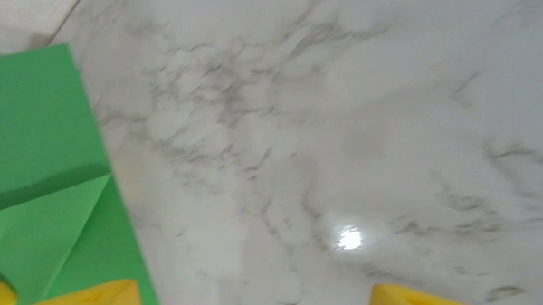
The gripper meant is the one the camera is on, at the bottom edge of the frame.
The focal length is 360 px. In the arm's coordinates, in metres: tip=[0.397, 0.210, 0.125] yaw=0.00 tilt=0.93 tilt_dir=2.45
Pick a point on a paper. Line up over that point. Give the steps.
Paper: pixel (49, 230)
Going straight down, the gripper lands at: (423, 256)
Offset right in the image ≈ -0.165 m
Offset up in the image ≈ 0.009 m
Image right, in the arm's axes = (cos(yaw), sin(yaw)) = (cos(0.00), sin(0.00)) = (1.000, 0.000)
Image up, in the arm's axes = (-sin(yaw), cos(yaw)) = (0.000, 1.000)
Move = offset right × image right + offset up × image up = -0.165 × (1.000, 0.000) + 0.009 × (0.000, 1.000) = (-0.165, 0.009) m
Goal = tip + move = (0.397, 0.210) + (-0.165, 0.009) = (0.232, 0.219) m
Distance to move = √((-0.165)² + 0.009²) = 0.165 m
Lined up to begin with (within 0.02 m)? 0.165 ≥ 0.02, so no
